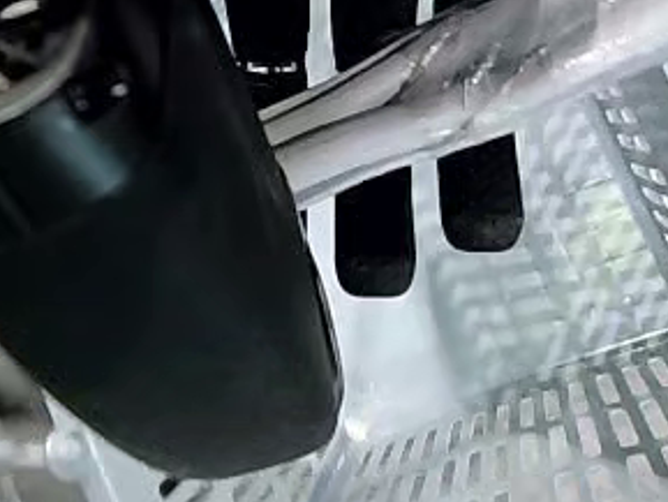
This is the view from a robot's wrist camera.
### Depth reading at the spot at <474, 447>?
about 0.356 m

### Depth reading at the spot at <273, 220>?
about 0.079 m

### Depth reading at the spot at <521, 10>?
about 0.093 m

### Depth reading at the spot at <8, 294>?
about 0.067 m

